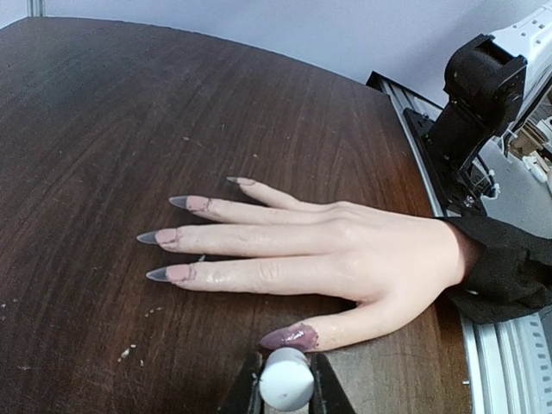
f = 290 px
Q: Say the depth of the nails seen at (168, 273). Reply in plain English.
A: Looking through the camera, the nails seen at (168, 273) is about 11.8 centimeters away.
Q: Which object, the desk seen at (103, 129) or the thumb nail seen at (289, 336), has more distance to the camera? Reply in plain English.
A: Of the pair the desk seen at (103, 129) and the thumb nail seen at (289, 336), the one farther out is the desk.
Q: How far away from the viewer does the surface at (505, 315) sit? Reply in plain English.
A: The distance from the camera to the surface at (505, 315) is 16.5 centimeters.
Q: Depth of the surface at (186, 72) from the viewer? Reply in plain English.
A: The range from the camera to the surface at (186, 72) is 28.0 centimeters.
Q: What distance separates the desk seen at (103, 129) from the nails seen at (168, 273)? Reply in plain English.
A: The estimated distance from the nails seen at (168, 273) to the desk seen at (103, 129) is 14.6 centimeters.
